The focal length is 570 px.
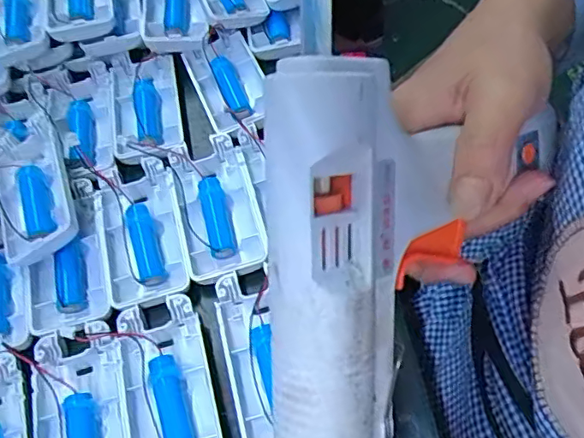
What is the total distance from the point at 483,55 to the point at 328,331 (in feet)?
0.459

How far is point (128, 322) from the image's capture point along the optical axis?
304 mm

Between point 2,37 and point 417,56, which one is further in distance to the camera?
point 417,56

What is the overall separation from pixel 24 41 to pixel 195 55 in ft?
0.366

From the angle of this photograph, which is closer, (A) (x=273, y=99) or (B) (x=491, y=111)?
(A) (x=273, y=99)

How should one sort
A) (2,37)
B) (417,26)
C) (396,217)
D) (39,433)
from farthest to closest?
(417,26) → (2,37) → (39,433) → (396,217)

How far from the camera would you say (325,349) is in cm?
20.3

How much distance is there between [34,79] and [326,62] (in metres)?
0.279

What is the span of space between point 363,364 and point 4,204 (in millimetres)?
246

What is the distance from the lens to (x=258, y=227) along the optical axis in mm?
322

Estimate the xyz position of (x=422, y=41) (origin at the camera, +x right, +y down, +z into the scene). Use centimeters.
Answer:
(33.0, -44.9, 143.4)

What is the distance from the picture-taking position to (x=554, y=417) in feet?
0.837

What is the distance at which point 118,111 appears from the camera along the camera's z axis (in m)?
0.382

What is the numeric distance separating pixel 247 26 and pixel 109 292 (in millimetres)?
206

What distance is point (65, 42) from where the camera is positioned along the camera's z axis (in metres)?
0.379

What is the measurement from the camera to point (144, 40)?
38.2cm

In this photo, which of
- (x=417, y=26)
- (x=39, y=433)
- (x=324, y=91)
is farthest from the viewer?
(x=417, y=26)

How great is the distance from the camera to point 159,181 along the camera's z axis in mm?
351

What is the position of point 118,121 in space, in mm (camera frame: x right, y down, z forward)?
(-116, -65, 378)

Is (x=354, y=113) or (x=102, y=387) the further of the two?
(x=102, y=387)

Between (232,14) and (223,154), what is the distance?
0.328ft

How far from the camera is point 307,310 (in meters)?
0.201

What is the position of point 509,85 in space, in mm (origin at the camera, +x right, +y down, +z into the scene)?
(90, -55, 233)
